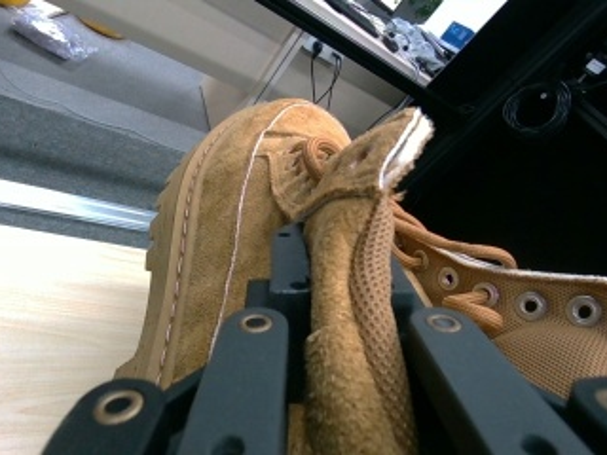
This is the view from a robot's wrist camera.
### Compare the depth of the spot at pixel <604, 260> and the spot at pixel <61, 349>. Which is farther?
the spot at pixel <604, 260>

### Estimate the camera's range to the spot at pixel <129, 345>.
approx. 1.2 feet

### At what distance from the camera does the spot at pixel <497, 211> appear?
approx. 4.2 feet

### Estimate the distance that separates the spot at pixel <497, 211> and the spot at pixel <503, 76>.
approx. 1.3 feet

